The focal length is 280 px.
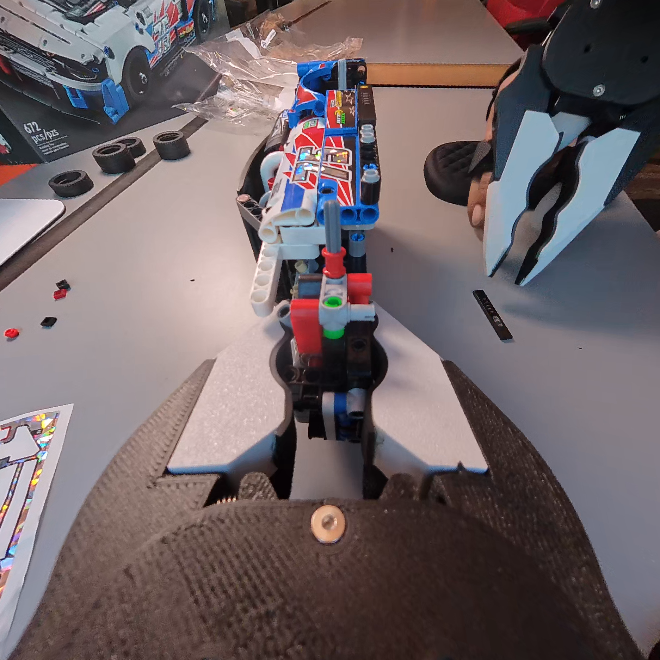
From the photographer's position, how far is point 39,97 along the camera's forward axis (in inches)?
14.77

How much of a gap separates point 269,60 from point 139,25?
0.186 metres

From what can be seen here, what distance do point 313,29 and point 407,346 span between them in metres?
1.114

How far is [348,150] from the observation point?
0.410ft

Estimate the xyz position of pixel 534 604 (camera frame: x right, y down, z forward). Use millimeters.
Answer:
(30, 40, 42)

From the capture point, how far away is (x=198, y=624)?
39mm

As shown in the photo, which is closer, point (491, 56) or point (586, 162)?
point (586, 162)

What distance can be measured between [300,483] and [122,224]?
33.1 centimetres

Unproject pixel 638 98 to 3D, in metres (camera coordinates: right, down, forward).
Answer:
(0.175, -0.132, 0.161)

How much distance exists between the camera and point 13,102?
14.26 inches

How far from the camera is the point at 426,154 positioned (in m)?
0.386

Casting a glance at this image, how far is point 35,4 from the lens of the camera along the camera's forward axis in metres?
0.338

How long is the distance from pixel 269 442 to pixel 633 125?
0.264 m

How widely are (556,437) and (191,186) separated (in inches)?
17.09

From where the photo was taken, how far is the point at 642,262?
0.247 metres

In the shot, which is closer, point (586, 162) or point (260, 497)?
point (260, 497)

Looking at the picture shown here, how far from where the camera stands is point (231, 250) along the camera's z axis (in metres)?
0.279

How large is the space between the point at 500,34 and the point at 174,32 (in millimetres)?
716

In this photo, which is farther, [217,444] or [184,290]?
[184,290]

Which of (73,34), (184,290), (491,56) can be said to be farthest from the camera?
(491,56)

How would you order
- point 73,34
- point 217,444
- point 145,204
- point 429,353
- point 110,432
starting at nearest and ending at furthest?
point 217,444 < point 429,353 < point 110,432 < point 145,204 < point 73,34

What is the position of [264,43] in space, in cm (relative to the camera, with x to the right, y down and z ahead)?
(-12.1, -52.6, 52.0)

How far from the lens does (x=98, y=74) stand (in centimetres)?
40.6
